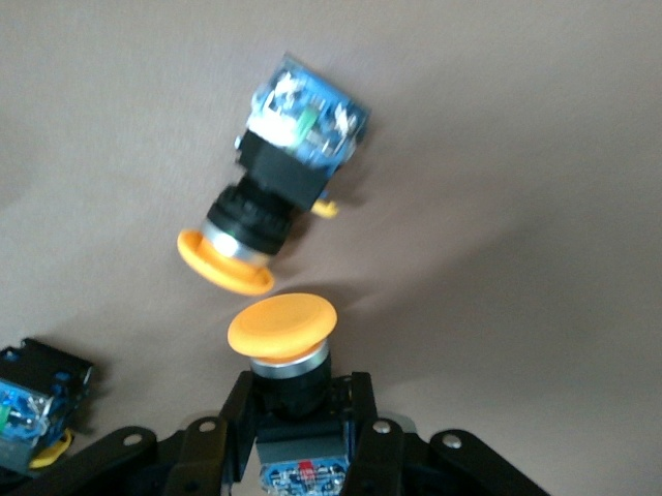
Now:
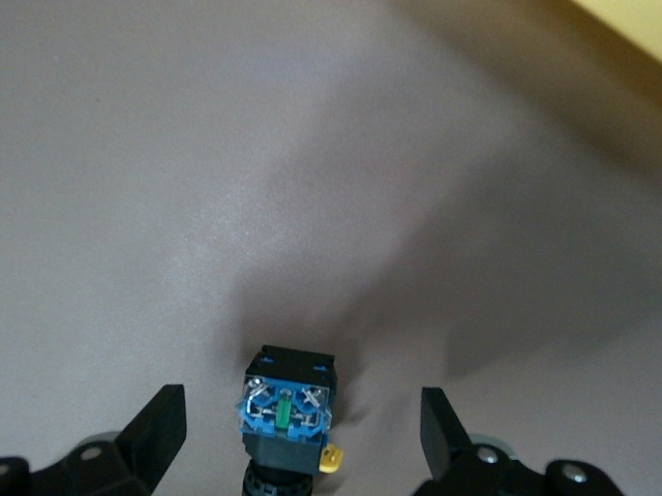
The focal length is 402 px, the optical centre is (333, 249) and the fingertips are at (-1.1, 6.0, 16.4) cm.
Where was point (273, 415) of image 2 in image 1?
[292, 122]
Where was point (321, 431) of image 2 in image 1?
[335, 164]
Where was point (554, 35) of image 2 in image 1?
out of view
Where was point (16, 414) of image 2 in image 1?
out of view
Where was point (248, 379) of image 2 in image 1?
[282, 71]
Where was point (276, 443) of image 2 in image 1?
[279, 158]
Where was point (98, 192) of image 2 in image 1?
out of view
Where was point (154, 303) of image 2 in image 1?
out of view
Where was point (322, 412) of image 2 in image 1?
[345, 144]
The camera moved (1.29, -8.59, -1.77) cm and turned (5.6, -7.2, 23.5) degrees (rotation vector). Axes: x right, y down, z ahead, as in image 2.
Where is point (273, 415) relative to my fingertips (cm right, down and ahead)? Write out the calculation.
Same point in image 1: (292, 122)
Lens distortion: small
Corrected for the turn = (292, 122) rotated by (-5.6, 7.2, -23.5) degrees = (304, 180)
Disparity in y = 180 − 415 = -235 px
Pixels from centre = 180 − 249 = -69 px
Depth = (focal length × move down − pixels from centre × move ahead) / disparity = (402 × (-8.59) − (-69) × (-1.77)) / (-235) = (-3453.18 − 122.13) / (-235) = -3575.31 / (-235) = 15.2 cm
Right of the camera = (x − centre x) × depth / focal length = (273 − 333) × 15.2 / 402 = -2.3 cm
Down from the camera = (y − centre y) × depth / focal length = (415 − 249) × 15.2 / 402 = 6.3 cm
Offset = (right, down, depth) − fingertips = (-2.3, 6.3, 15.2) − (-1.1, 6.0, 16.4) = (-1.2, 0.3, -1.2) cm
Is that point where the fingertips would close? yes
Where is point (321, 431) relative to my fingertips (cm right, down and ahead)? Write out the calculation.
Same point in image 1: (335, 164)
Lens distortion: small
Corrected for the turn = (335, 164) rotated by (-5.6, 7.2, -23.5) degrees = (358, 199)
Disparity in y = 199 − 431 = -232 px
Pixels from centre = 199 − 249 = -50 px
Depth = (focal length × move down − pixels from centre × move ahead) / disparity = (402 × (-8.59) − (-50) × (-1.77)) / (-232) = (-3453.18 − 88.5) / (-232) = -3541.68 / (-232) = 15.3 cm
Right of the camera = (x − centre x) × depth / focal length = (321 − 333) × 15.3 / 402 = -0.5 cm
Down from the camera = (y − centre y) × depth / focal length = (431 − 249) × 15.3 / 402 = 6.9 cm
Offset = (right, down, depth) − fingertips = (-0.5, 6.9, 15.3) − (-1.1, 6.0, 16.4) = (0.6, 0.9, -1.1) cm
Is that point where the fingertips would close? yes
